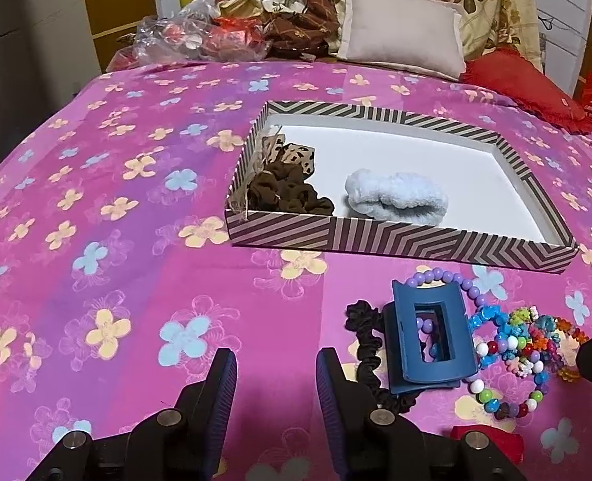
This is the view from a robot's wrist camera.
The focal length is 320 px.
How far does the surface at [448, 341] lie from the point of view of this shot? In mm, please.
166 mm
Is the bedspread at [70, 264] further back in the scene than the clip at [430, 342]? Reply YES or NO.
YES
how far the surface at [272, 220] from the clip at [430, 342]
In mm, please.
140 mm
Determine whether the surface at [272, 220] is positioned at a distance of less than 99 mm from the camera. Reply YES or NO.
NO
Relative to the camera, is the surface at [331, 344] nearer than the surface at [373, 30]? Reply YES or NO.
YES
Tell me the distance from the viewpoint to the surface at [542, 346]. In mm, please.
175 mm
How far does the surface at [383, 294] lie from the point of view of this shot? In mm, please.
227 mm
